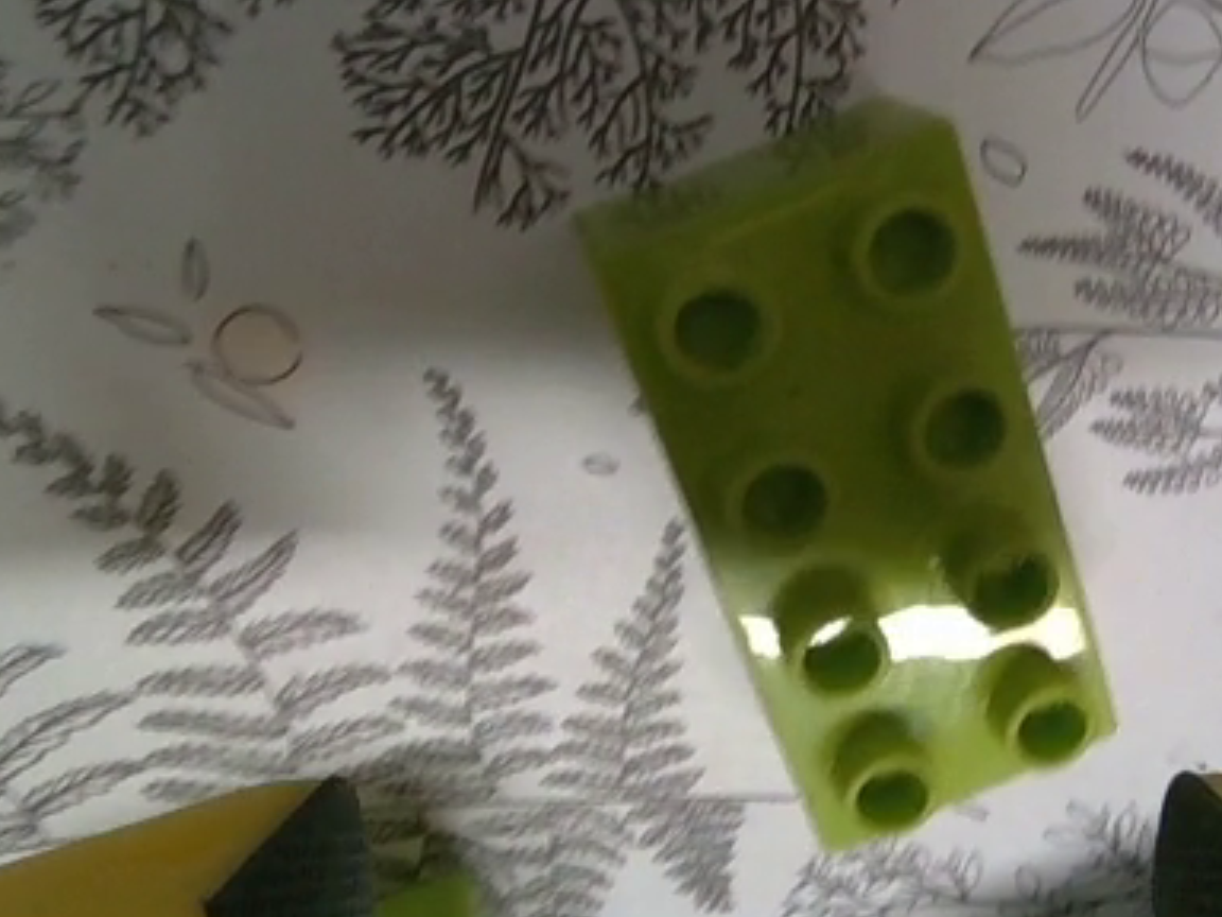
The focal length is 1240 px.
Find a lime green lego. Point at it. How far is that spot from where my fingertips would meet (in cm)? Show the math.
Where the fingertips would meet: at (763, 834), depth ≈ 9.4 cm
Lime green lego: at (803, 297), depth ≈ 10.0 cm
Ahead = object depth − fingertip depth = 10.0 − 9.4 = 0.6 cm
Right of the fingertips ≈ 0.3 cm
Down from the fingertips ≈ -4.1 cm
Total distance = √(ahead² + right² + down²) = √(0.6² + 0.3² + (-4.1)²) = 4.2 cm
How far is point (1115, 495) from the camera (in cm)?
13.5
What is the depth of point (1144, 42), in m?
0.120
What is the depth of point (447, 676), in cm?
12.6
